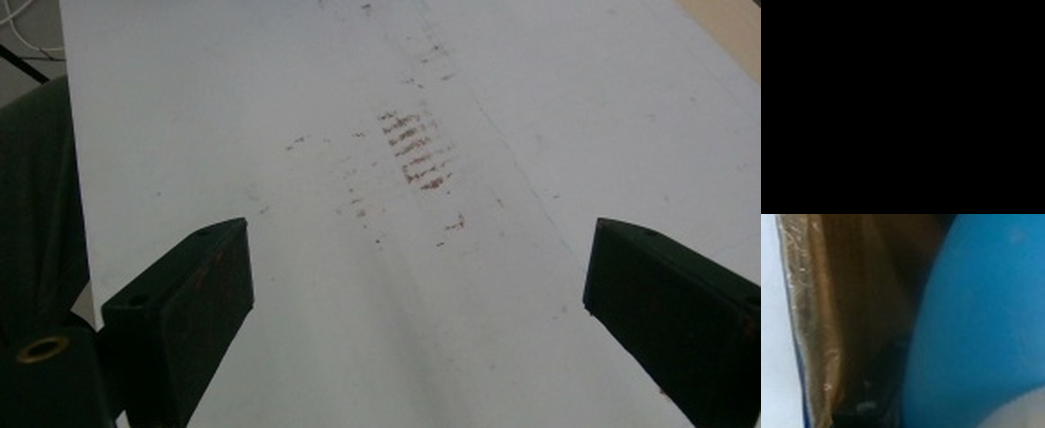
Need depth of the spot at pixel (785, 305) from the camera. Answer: 27.4 cm.
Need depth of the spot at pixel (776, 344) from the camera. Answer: 27.9 cm.
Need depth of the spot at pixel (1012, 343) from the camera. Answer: 6.6 cm.
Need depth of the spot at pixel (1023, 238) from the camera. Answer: 7.0 cm.
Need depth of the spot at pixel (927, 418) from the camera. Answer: 7.3 cm.
